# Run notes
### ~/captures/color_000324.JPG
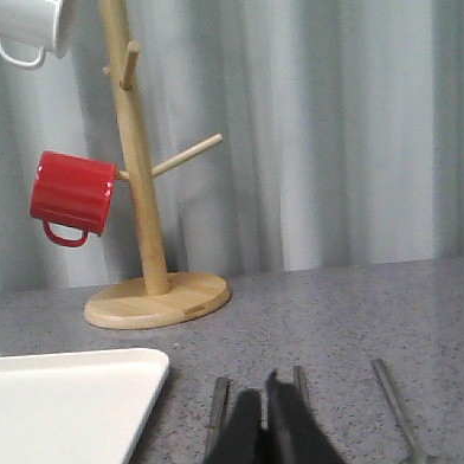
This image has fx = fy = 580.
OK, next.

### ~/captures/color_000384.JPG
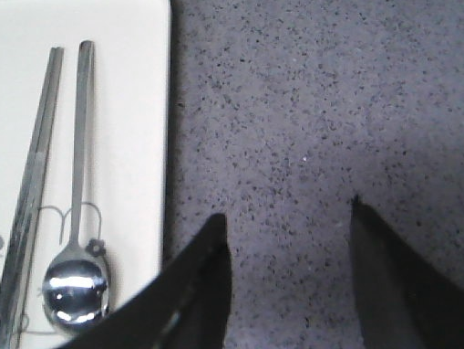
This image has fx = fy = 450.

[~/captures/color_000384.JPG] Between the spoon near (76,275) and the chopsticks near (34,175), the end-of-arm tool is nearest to the spoon.
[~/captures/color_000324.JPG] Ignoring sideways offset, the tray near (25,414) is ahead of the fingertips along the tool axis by 24 centimeters.
